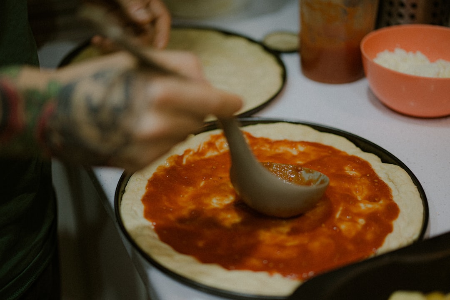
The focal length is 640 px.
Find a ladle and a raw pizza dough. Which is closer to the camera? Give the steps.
Ladle: pixel (241, 153), depth ~ 54.5 cm
Raw pizza dough: pixel (228, 63), depth ~ 89.2 cm
Compare the depths: 54.5 < 89.2
Answer: ladle
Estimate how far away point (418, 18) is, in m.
0.810
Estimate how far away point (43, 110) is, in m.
0.454
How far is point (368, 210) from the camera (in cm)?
58.5
